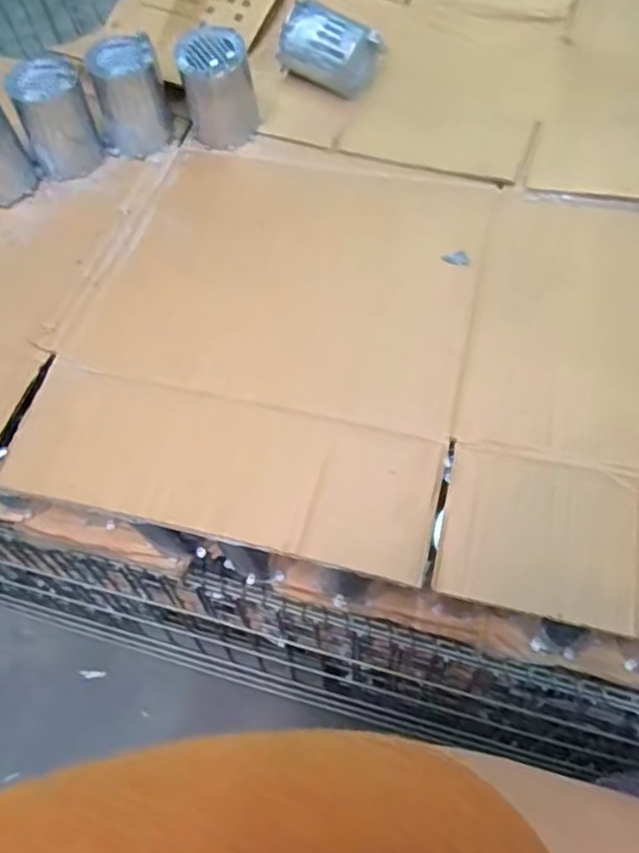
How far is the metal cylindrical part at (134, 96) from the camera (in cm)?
84.9
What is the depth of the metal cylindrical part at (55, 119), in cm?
83.5
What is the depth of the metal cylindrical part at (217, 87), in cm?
83.2
